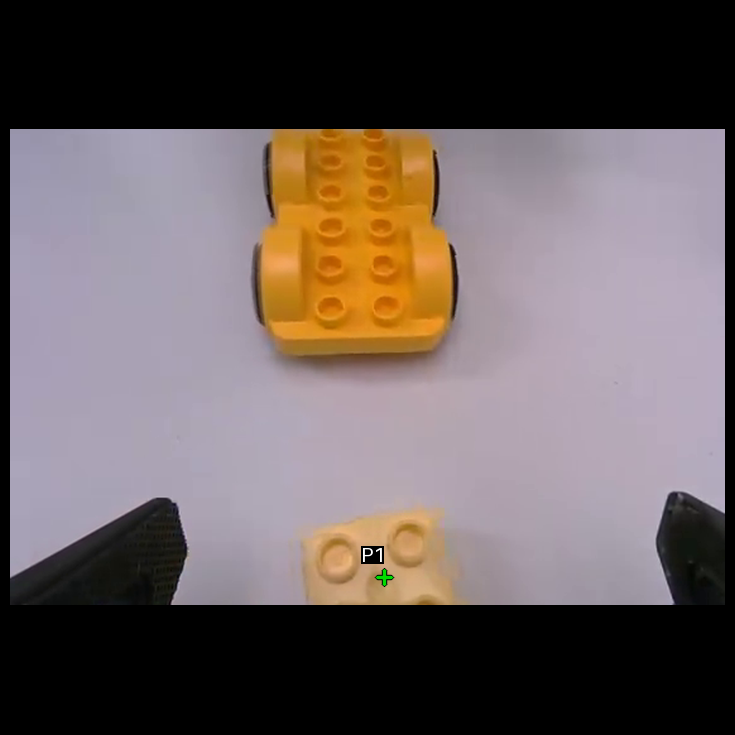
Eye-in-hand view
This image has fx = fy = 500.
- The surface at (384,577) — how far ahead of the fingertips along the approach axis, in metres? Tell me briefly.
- The surface at (384,577): 0.006 meters.
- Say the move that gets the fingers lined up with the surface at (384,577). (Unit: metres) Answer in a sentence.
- You'd go 0.008 meters to the left and 0.023 meters down.
